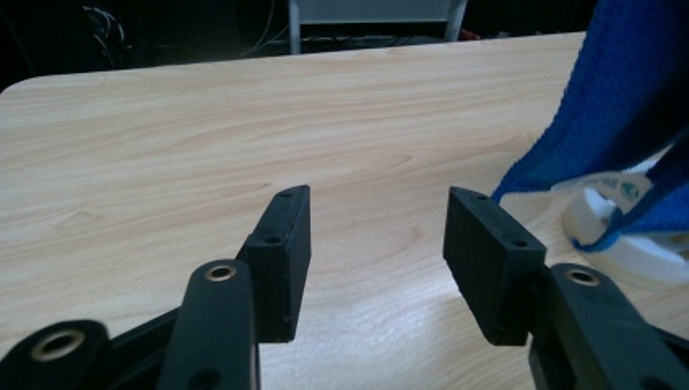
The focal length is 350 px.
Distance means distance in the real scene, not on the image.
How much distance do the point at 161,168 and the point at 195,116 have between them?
61 millimetres

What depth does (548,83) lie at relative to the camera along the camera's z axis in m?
0.341

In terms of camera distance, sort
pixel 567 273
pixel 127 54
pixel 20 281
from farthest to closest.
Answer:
pixel 127 54 > pixel 20 281 > pixel 567 273

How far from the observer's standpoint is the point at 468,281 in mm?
88

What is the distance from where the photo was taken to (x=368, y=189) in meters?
0.222

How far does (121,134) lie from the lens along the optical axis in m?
0.248

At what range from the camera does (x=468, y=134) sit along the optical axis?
0.271 meters

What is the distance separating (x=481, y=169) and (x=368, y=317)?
0.137 meters

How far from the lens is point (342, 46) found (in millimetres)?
1874

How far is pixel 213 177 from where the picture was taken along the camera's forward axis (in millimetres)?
222

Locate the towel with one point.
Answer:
[626,90]

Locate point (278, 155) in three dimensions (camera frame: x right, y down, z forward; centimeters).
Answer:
(-4.5, -2.7, 24.1)

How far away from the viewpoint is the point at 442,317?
164mm

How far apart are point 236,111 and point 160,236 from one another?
126 mm

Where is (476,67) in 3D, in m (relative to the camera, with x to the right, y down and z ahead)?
(0.134, -0.130, 0.357)

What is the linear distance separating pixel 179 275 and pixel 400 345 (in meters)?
0.110

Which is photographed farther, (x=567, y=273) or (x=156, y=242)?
(x=156, y=242)

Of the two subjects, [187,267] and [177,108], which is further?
[177,108]
